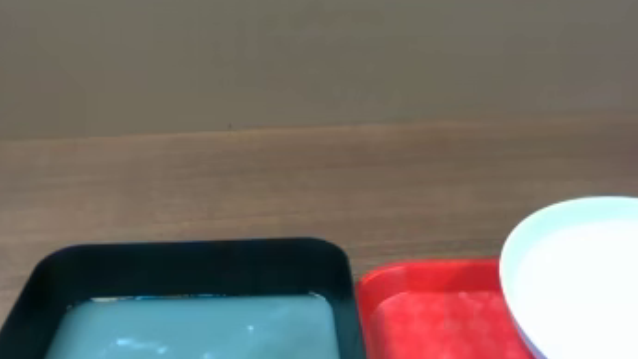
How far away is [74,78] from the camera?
1.927 feet

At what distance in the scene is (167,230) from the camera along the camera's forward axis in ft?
1.501

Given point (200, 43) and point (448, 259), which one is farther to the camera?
point (200, 43)

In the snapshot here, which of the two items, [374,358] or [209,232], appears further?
[209,232]

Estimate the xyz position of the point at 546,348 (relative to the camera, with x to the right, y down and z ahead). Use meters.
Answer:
(0.118, 0.089, 0.322)

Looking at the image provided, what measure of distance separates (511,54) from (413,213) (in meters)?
0.239

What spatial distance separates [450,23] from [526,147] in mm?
140

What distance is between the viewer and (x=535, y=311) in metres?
0.356

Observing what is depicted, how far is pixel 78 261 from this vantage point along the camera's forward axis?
1.191 ft

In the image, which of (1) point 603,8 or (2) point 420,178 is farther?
(1) point 603,8

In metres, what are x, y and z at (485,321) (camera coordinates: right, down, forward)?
(0.098, 0.084, 0.365)

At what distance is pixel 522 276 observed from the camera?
1.203ft

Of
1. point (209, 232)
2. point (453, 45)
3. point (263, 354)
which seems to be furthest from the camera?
point (453, 45)

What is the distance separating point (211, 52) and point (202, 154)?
0.335 feet

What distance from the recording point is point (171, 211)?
0.483 metres

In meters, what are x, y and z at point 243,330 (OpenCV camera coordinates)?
(-0.046, 0.090, 0.354)

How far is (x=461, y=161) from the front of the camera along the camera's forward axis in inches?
22.07

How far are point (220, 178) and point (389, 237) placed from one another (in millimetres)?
167

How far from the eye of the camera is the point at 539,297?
367mm

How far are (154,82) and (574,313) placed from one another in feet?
1.413

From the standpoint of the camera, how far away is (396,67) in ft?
2.021

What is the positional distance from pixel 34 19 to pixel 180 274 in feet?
1.107

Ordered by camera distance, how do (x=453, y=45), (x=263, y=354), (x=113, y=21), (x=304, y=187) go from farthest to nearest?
(x=453, y=45)
(x=113, y=21)
(x=304, y=187)
(x=263, y=354)
